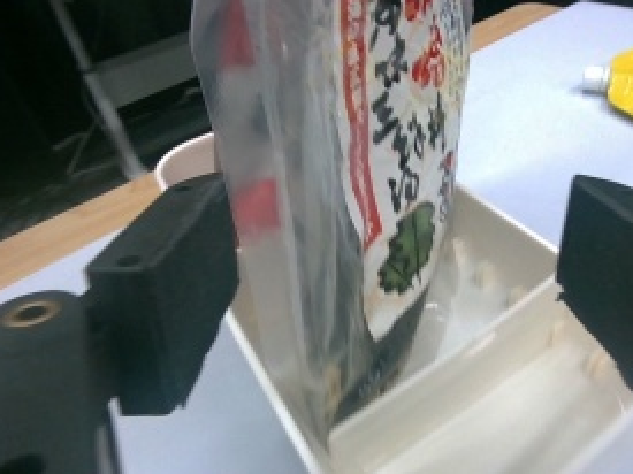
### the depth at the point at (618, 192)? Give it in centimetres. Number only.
9.1

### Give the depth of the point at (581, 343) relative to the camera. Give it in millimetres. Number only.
232

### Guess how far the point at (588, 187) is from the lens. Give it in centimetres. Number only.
9.4

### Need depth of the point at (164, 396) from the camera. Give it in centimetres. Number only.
7.9

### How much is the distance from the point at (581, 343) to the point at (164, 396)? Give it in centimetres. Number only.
21.8

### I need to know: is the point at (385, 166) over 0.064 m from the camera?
yes

